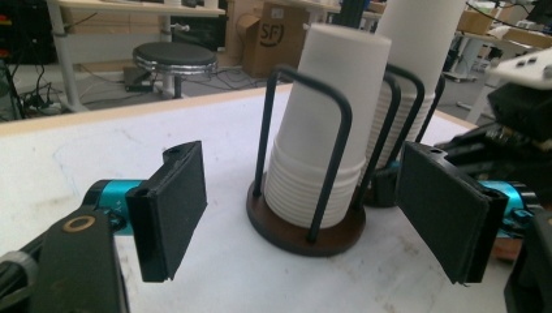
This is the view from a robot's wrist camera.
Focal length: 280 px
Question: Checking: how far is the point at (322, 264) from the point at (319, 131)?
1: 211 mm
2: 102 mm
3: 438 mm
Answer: 2: 102 mm

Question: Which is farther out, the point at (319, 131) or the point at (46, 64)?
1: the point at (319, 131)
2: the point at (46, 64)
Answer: 2: the point at (46, 64)

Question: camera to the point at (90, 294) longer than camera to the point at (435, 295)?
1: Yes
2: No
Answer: 2: No

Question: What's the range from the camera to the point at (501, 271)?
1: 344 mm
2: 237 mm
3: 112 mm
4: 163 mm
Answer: 2: 237 mm

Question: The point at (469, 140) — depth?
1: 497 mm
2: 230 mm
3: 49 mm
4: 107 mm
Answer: 2: 230 mm

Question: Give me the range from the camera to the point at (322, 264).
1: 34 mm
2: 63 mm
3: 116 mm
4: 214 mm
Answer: 4: 214 mm

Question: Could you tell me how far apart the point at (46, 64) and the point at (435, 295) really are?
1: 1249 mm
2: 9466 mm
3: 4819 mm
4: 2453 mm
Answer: 4: 2453 mm

